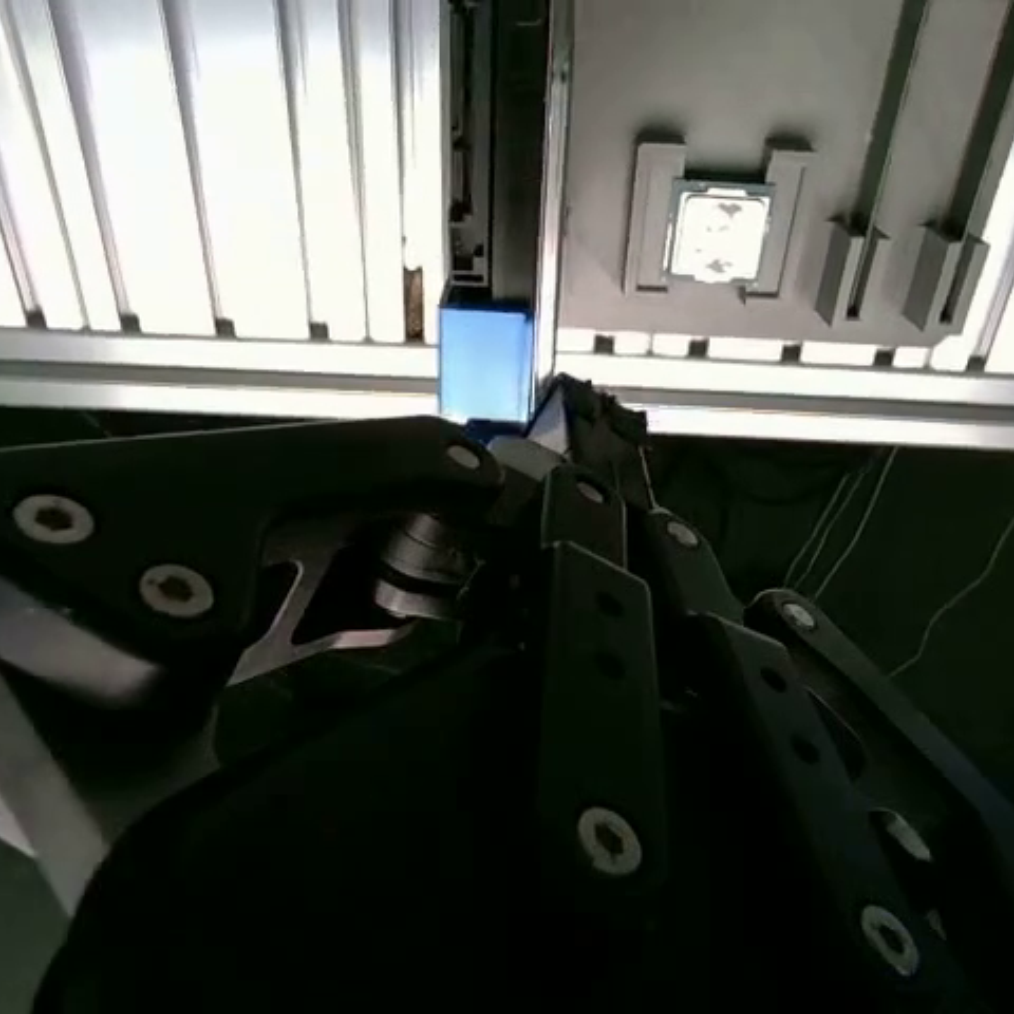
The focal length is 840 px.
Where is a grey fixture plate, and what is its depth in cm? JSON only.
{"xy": [755, 85], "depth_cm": 29.0}
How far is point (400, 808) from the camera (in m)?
0.068
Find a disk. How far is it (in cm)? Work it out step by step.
Pixel: (484, 360)
Opposite edges: (483, 418), (486, 308)
Size in the image = sqrt((486 - 483)**2 + (418 - 308)**2) = 110 px
Actual size ~ 2.5 cm
Distance from the camera = focal length * actual size / size in the image = 840 * 2.5 / 110 = 19.1 cm
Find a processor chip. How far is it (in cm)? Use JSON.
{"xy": [721, 227], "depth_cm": 30.5}
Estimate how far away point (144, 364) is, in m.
0.360
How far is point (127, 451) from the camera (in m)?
0.083
